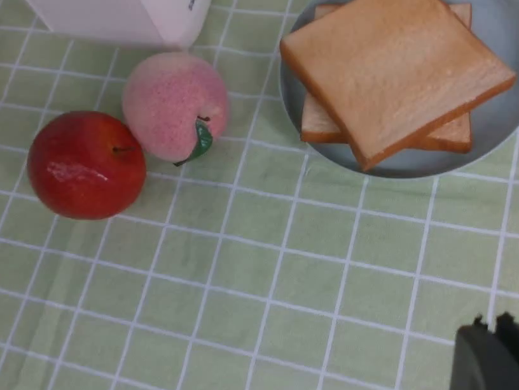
<question>With the camera turning rightward, would whatever is at the centre of the current view leave the shot later or earlier than the pink peach?</question>
<answer>Later</answer>
<question>To push the red apple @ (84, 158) closer to the pink peach, which way in the camera image should the gripper shove it, right or left?</question>
<answer>Right</answer>
<question>Between saying the plate @ (503, 24) is on the photo's right and saying it is on the photo's left, which is accurate, the second or the first?</question>
<answer>The first</answer>
<question>Using screen coordinates where y increases downward, is the dy needed to move a cursor from the red apple to the pink peach positive or negative?</question>
<answer>Negative</answer>
